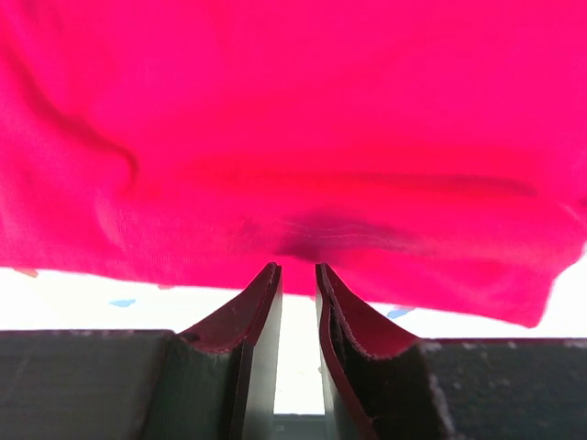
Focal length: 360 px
Which of the surface at [484, 134] and the surface at [291, 329] is the camera farther from? the surface at [291, 329]
Less than 18 centimetres from the camera: is that where the surface at [166, 172] is? yes
For this image, determine the depth of the surface at [138, 163]. In centimetres, please. 13.3 centimetres
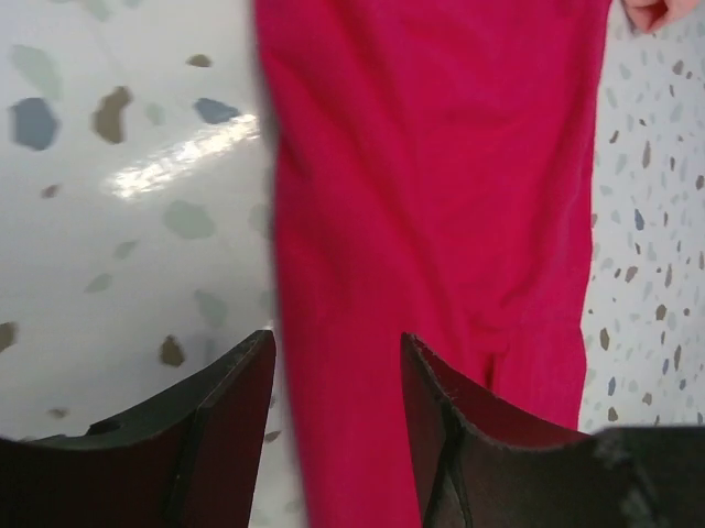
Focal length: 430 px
Which of the surface at [266, 261] and the surface at [50, 63] is the camera farther from? the surface at [266, 261]
Less than 22 centimetres from the camera: is that where the surface at [581, 240] is? no
For this image, determine the depth of the surface at [205, 234]. In centimetres, please. 16.3 centimetres
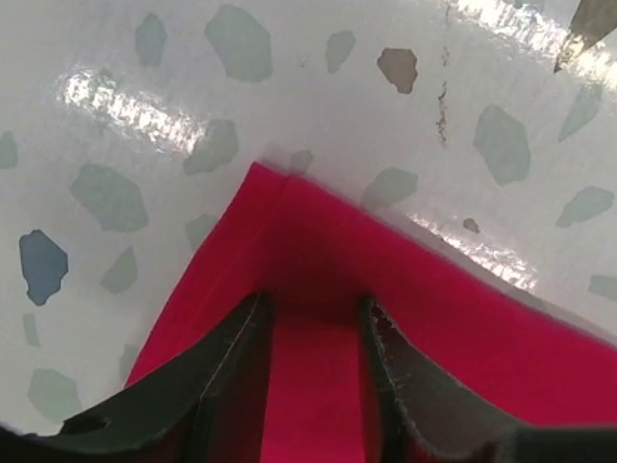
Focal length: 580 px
Which of the surface at [487, 51] and the surface at [586, 290] is the camera farther from? the surface at [586, 290]
Less than 10 centimetres from the camera: is that where the surface at [275, 328] is? no
For this image, determine the depth of the surface at [2, 399]. In centimetres, please. 17.3 centimetres
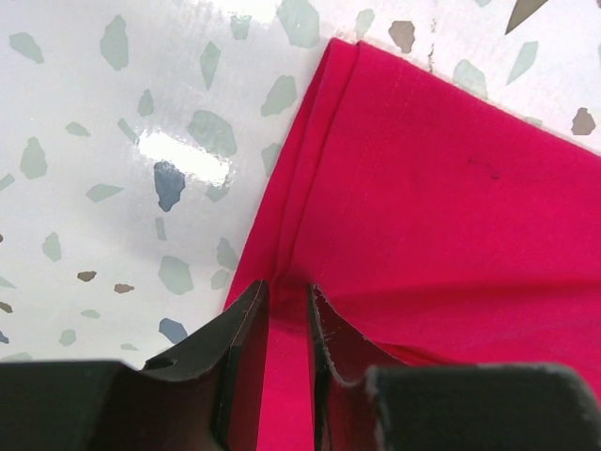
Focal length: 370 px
Which of the surface at [137, 272] and the surface at [316, 130] is the camera farther from? the surface at [137, 272]
Less than 21 centimetres from the camera: is that where the surface at [139, 45] is? yes
For this image, determine the depth of the surface at [330, 256]. In centimetres, please. 15.5 centimetres
